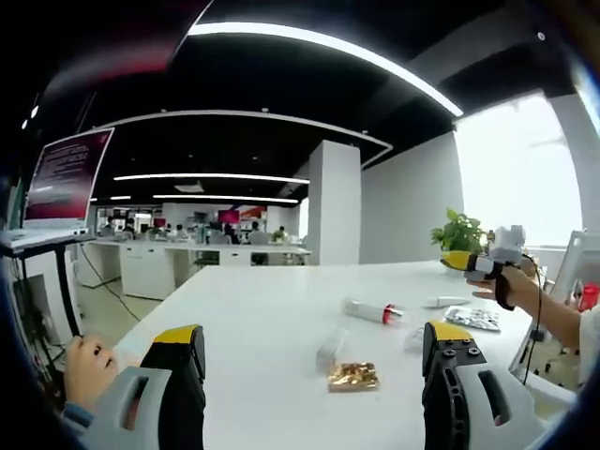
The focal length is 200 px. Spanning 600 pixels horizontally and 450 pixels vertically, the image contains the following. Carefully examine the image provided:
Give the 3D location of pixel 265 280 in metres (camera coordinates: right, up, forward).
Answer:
(-0.180, -0.183, 0.788)

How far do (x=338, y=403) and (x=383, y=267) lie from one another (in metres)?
1.156

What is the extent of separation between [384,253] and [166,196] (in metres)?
5.962

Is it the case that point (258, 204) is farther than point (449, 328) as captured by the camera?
Yes

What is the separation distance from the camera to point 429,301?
43.6 centimetres

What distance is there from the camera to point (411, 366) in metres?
0.217

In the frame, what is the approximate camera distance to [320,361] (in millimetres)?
236

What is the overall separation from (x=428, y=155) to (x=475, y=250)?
2.327 metres

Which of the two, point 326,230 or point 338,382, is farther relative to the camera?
point 326,230

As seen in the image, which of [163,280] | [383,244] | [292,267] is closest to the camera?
[292,267]

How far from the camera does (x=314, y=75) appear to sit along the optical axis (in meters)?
1.723

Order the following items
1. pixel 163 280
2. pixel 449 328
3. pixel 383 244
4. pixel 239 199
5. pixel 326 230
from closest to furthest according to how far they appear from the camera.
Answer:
pixel 449 328
pixel 163 280
pixel 326 230
pixel 383 244
pixel 239 199

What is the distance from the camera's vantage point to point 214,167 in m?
4.217

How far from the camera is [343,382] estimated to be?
0.200 m

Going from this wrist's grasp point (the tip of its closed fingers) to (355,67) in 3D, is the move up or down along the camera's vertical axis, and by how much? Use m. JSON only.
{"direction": "up", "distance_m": 1.882}

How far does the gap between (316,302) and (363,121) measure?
9.524 feet

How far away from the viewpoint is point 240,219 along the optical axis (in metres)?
5.128

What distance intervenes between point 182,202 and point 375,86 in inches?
220.12

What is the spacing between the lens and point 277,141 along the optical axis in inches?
129.00

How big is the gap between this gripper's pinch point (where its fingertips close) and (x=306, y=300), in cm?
45.7

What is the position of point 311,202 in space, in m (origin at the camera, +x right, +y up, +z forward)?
(0.036, 0.573, 3.417)

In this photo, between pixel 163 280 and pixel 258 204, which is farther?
pixel 258 204

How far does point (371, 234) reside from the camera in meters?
4.022

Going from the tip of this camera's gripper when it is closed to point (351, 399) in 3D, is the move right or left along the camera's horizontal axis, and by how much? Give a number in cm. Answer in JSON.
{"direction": "right", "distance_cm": 5.0}

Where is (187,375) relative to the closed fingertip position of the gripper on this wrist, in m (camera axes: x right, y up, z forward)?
(-0.049, -0.008, -0.069)

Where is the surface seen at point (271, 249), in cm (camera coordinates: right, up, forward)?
(-54.9, -19.8, 281.5)

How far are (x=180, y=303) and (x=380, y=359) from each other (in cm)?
47.9
